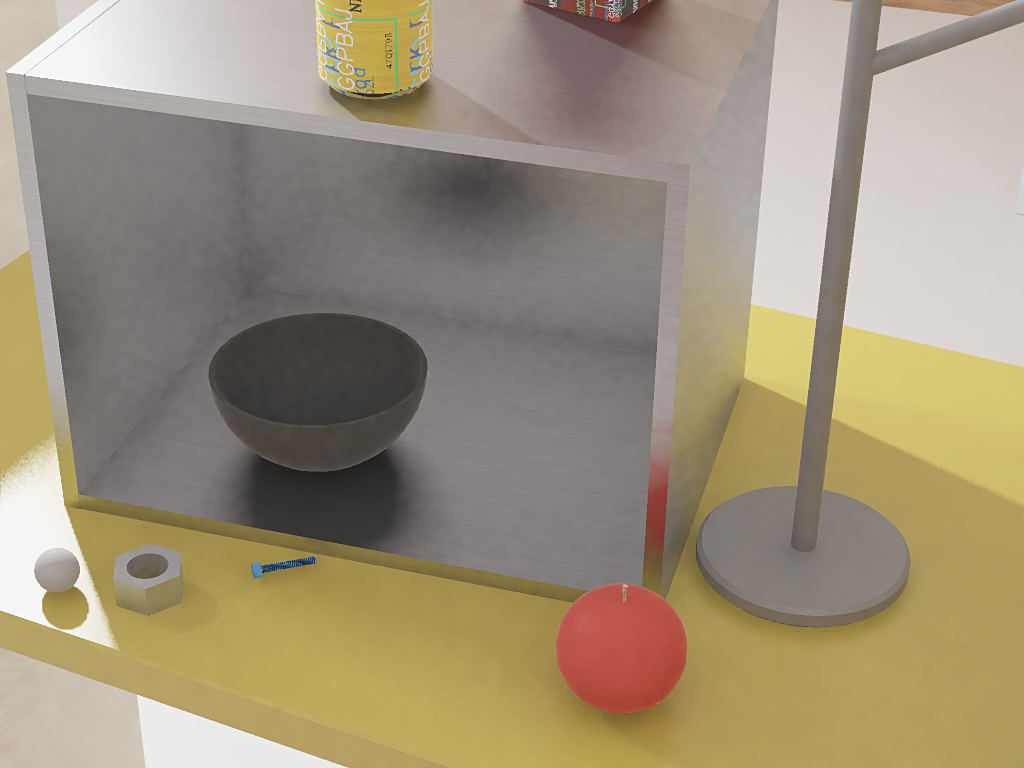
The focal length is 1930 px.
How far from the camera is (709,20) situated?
115.5cm

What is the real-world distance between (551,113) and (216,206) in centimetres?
40.0

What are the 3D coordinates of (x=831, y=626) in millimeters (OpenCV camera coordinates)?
(188, 143, 1141)

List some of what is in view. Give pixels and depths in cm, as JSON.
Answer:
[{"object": "bolt", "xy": [278, 566], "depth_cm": 117.4}, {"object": "bowl", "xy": [318, 388], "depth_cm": 130.9}]

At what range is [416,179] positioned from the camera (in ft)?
4.479

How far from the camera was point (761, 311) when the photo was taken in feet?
4.774

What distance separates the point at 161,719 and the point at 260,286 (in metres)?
0.950

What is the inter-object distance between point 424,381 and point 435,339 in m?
0.160

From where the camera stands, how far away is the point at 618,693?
104.1 centimetres

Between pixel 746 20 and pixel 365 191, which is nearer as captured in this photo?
pixel 746 20

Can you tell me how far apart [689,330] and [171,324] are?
413 millimetres

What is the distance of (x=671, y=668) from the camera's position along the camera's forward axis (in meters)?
1.046

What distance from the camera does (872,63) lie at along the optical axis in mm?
1012

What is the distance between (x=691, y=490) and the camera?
119.5cm

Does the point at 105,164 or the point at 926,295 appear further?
the point at 926,295

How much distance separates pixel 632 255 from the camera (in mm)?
1348

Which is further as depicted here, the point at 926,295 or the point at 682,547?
the point at 926,295

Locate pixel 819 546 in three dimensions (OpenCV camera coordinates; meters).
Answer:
(0.188, 0.100, 1.185)
